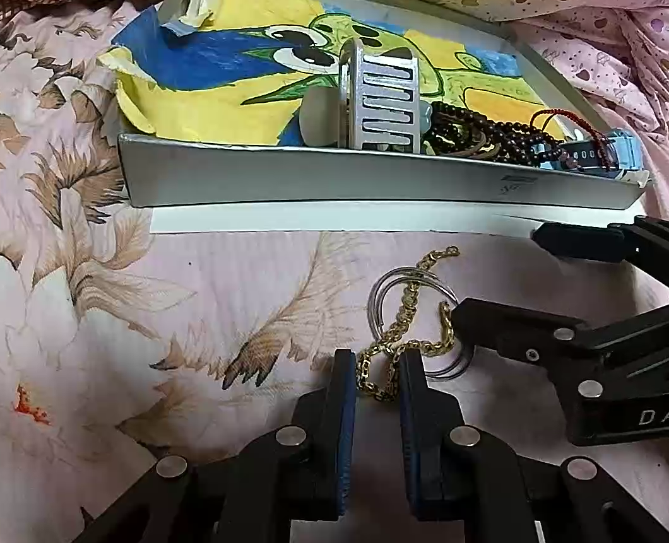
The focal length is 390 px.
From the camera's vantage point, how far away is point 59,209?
0.402 feet

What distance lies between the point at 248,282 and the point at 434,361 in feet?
0.233

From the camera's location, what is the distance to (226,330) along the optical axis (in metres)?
0.120

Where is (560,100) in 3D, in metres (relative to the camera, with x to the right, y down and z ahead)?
(0.214, -0.165, 0.300)

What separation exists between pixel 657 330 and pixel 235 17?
331 millimetres

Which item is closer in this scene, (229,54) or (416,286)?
(416,286)

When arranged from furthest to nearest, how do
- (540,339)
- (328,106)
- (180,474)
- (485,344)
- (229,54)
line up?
(229,54)
(328,106)
(485,344)
(540,339)
(180,474)

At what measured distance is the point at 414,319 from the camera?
0.463 ft

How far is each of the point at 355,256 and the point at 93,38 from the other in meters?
0.272

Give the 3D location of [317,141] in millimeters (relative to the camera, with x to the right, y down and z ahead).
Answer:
(-9, -62, 179)

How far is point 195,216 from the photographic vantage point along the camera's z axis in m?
0.146

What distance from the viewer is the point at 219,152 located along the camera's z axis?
0.419 ft

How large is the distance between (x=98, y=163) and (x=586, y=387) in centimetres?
19.8

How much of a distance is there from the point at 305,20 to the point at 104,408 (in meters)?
0.313

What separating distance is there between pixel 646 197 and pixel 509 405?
28.0cm

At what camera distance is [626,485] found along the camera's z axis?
10.9cm

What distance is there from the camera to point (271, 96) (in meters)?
0.205

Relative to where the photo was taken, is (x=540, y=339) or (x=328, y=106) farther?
(x=328, y=106)

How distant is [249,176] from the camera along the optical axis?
141 mm

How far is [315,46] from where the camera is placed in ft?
0.838

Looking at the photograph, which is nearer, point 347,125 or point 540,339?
point 540,339

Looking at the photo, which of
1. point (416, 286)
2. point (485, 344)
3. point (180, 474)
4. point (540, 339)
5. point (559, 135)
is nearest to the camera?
point (180, 474)

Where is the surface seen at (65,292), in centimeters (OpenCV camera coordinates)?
(-9.2, 0.8, 10.9)
